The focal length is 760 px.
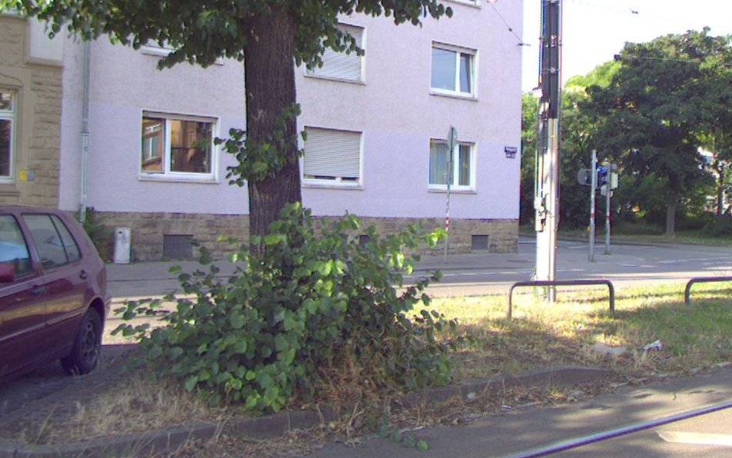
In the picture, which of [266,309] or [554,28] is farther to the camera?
[554,28]

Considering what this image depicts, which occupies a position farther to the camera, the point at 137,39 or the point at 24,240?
the point at 137,39

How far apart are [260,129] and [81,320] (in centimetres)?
242

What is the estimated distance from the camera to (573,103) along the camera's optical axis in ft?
164

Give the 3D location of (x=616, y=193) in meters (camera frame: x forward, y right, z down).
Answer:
(54.58, 17.82, -2.47)

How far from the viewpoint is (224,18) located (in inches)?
215

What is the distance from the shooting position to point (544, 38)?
11754 millimetres

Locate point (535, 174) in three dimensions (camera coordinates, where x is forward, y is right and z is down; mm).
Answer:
(11911, 2639, -816)

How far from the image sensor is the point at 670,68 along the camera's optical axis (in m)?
40.1

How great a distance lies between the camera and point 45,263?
580 cm

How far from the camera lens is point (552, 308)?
32.3 ft

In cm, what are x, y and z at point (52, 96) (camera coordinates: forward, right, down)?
(1634, -692, -281)

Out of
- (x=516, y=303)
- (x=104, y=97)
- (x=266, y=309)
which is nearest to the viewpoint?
(x=266, y=309)

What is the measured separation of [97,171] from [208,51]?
40.3 feet

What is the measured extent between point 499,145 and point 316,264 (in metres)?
21.0

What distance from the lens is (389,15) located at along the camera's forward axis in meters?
6.14

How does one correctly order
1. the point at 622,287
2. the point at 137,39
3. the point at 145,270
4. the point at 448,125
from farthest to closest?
1. the point at 448,125
2. the point at 145,270
3. the point at 622,287
4. the point at 137,39

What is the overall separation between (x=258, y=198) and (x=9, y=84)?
1279cm

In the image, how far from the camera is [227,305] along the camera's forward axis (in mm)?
4982

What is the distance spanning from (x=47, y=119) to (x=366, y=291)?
12.9m

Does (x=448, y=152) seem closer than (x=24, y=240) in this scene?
No

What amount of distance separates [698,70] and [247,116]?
4127 cm

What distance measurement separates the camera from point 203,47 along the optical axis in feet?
18.3
